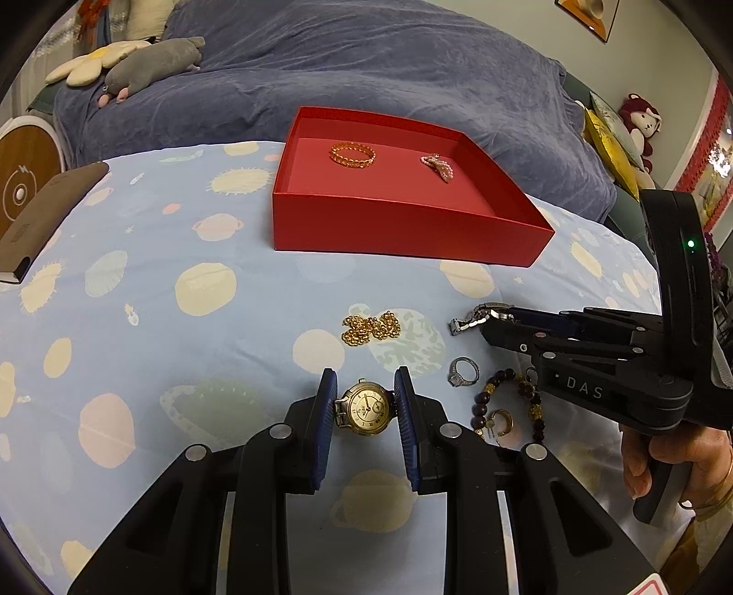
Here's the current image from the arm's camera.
the gold watch at (365, 408) range from camera - 11.0 centimeters
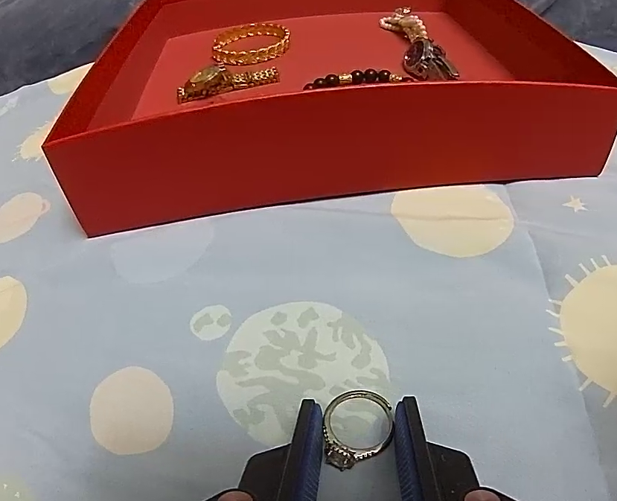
the red tray at (339, 159) range from camera - 17.3 centimeters
